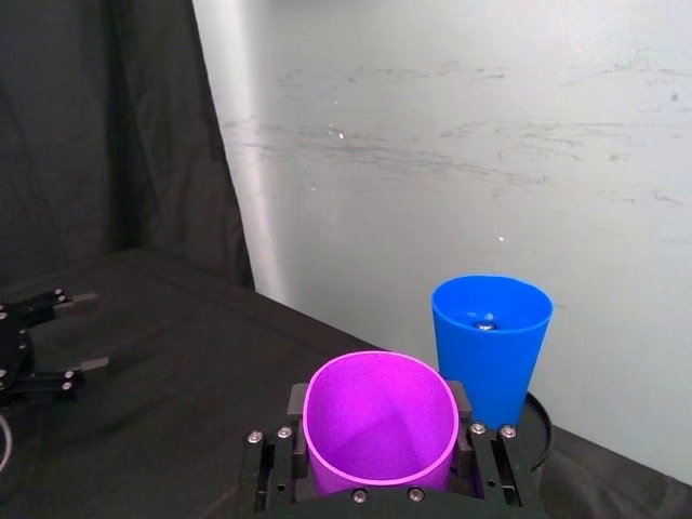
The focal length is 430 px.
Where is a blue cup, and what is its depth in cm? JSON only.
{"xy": [491, 318], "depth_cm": 26.3}
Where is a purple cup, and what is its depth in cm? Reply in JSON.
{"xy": [381, 415], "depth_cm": 17.0}
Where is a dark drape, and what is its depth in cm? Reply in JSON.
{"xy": [114, 159], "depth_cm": 77.5}
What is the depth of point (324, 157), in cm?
84.6
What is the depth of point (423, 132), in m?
0.686
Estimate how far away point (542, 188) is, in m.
0.597
